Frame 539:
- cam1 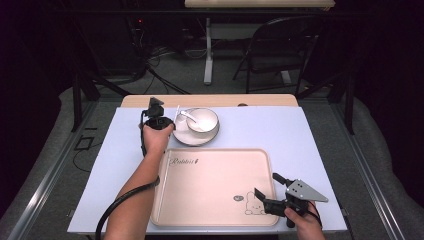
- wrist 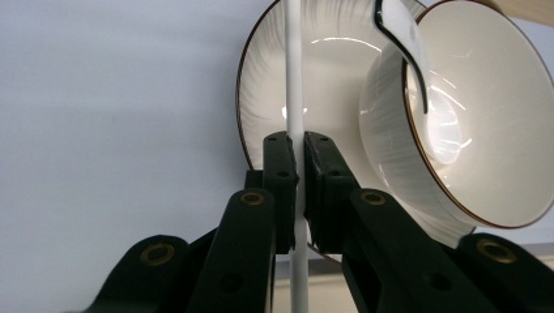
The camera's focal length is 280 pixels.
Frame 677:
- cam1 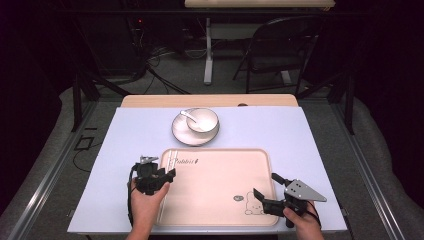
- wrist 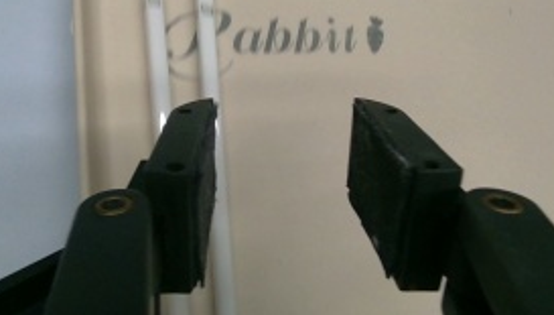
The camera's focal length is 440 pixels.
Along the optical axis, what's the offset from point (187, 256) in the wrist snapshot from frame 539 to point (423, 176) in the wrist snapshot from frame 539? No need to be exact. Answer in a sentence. With point (187, 256) in the wrist snapshot from frame 539 set to zero depth, point (423, 176) in the wrist snapshot from frame 539 sits at 59 mm.
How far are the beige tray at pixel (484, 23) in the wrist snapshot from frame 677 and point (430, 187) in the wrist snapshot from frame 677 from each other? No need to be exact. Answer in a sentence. The segment joining the beige tray at pixel (484, 23) in the wrist snapshot from frame 677 and point (430, 187) in the wrist snapshot from frame 677 has a length of 177 mm.
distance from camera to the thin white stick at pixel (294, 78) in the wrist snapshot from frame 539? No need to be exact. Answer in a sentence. The camera is separated from the thin white stick at pixel (294, 78) in the wrist snapshot from frame 539 by 115 mm.
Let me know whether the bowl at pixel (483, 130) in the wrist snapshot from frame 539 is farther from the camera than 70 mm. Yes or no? yes
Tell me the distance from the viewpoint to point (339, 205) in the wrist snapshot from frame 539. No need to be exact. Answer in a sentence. The range from the camera to point (339, 205) in the wrist snapshot from frame 539 is 79 mm.
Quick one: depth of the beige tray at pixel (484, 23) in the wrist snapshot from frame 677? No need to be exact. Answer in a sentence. The range from the camera to the beige tray at pixel (484, 23) in the wrist snapshot from frame 677 is 222 mm.
